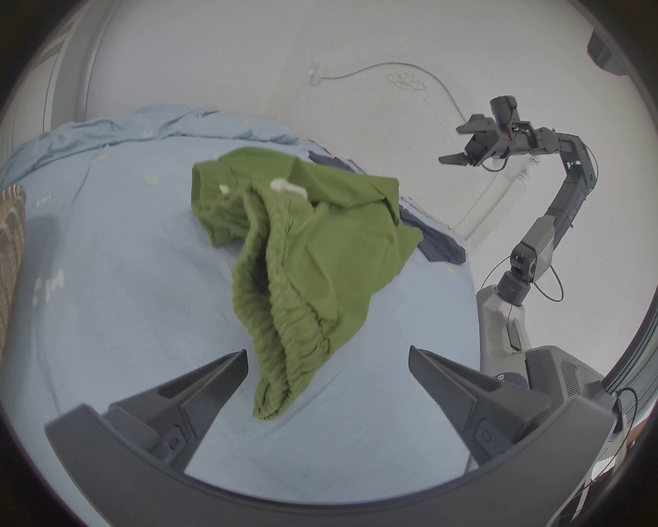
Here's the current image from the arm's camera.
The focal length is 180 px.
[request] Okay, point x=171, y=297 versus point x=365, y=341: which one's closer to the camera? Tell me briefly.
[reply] Going with point x=171, y=297.
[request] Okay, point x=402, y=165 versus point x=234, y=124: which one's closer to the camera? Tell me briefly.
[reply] Going with point x=234, y=124.
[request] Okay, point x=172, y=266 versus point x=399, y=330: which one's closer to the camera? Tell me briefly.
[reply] Going with point x=172, y=266.
